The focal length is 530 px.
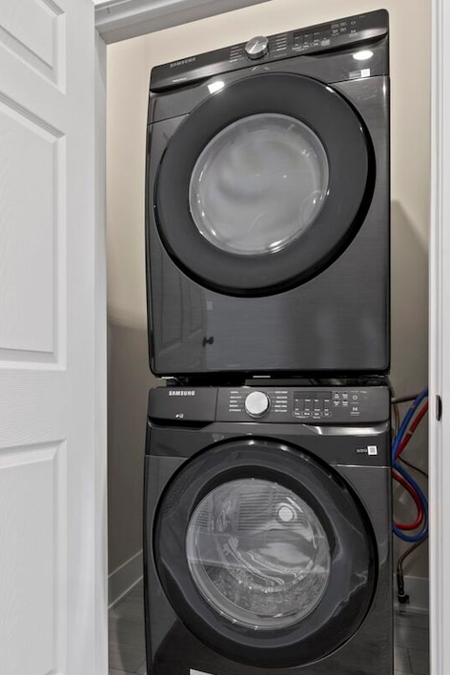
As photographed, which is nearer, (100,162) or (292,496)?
(292,496)

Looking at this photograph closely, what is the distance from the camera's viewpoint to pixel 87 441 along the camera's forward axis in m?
1.29

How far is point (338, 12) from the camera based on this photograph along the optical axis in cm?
216

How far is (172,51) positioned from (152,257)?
1469mm

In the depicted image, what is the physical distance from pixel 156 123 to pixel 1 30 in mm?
441

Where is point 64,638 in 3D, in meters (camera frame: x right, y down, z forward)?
(-0.37, 0.69, 1.16)

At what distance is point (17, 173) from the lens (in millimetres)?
1095

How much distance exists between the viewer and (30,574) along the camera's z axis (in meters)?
1.06

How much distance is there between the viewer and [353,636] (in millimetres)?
1122

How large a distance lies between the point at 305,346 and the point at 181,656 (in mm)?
827

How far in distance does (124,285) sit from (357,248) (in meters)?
1.26

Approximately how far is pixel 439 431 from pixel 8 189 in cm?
101

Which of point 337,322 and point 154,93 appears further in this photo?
point 154,93

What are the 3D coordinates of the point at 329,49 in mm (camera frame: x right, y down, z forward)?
(238, -659, 1271)

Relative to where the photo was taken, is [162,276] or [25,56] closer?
[25,56]

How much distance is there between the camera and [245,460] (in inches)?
48.0

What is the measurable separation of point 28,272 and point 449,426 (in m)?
0.92

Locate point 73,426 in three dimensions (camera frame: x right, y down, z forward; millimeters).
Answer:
(-363, 214, 1241)

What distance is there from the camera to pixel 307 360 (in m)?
1.23

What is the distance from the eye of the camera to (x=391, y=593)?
111cm

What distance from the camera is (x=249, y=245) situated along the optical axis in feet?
4.33
